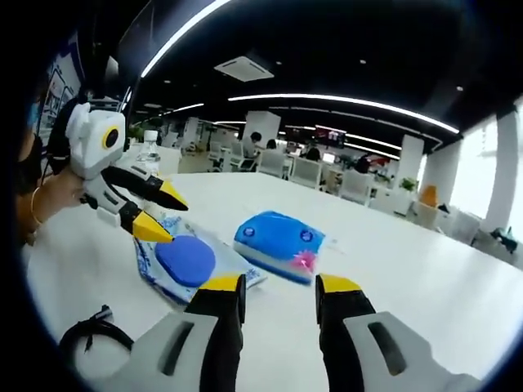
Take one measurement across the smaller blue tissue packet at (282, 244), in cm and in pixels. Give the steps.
True span ≈ 12.5 cm
Opposite edges: (240, 227), (316, 259)
Span in pixels = √((316 − 240)² + (259 − 227)²) = 82 px
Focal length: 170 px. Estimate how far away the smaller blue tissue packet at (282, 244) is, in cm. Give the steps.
Distance from the camera = focal length × true span ÷ span in pixels = 170 × 12.5 ÷ 82 = 25.9 cm
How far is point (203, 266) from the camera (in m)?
0.19
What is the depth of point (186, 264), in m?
0.19
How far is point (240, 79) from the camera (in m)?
3.13
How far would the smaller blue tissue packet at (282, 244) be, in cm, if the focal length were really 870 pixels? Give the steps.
Distance from the camera = focal length × true span ÷ span in pixels = 870 × 12.5 ÷ 82 = 132.6 cm
